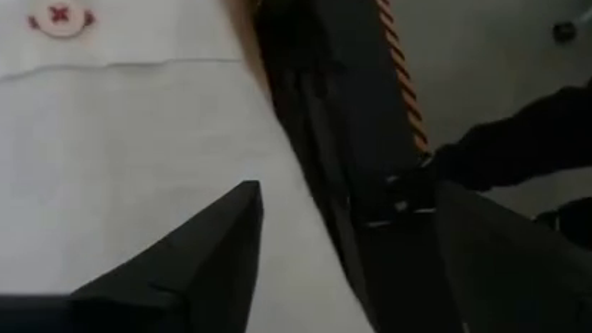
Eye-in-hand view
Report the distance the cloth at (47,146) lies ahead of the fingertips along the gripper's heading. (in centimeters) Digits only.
4.9

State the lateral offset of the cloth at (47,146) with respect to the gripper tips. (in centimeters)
left 10.2

